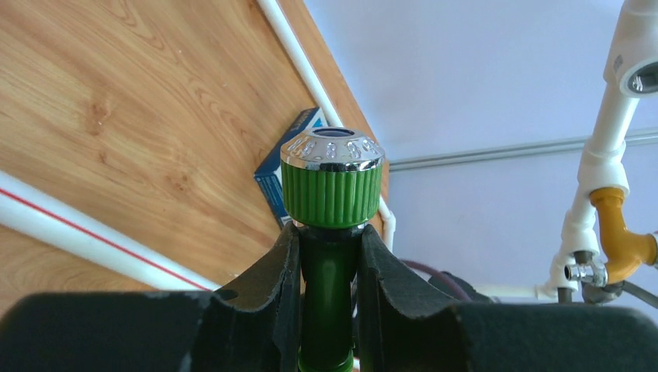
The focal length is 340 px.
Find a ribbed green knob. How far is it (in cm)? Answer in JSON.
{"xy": [332, 159], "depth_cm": 10.9}
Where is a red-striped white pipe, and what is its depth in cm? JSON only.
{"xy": [35, 213], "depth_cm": 21.0}
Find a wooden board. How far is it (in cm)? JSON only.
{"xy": [154, 94], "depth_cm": 30.1}
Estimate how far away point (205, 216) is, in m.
0.344
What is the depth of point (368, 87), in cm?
81.9
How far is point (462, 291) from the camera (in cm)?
33.0
